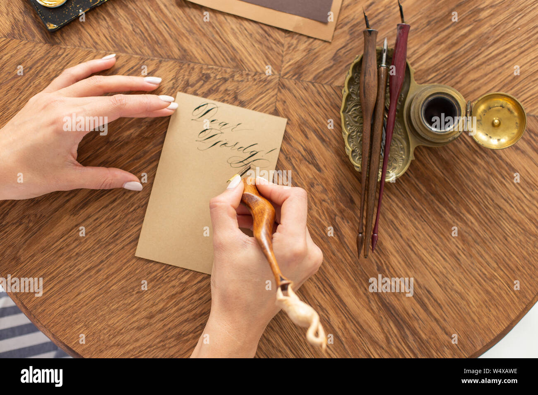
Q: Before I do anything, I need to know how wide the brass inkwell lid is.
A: Close to 49 mm.
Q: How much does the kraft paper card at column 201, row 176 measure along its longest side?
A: That's around 158 mm.
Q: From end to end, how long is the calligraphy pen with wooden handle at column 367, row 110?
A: Maybe 206 mm.
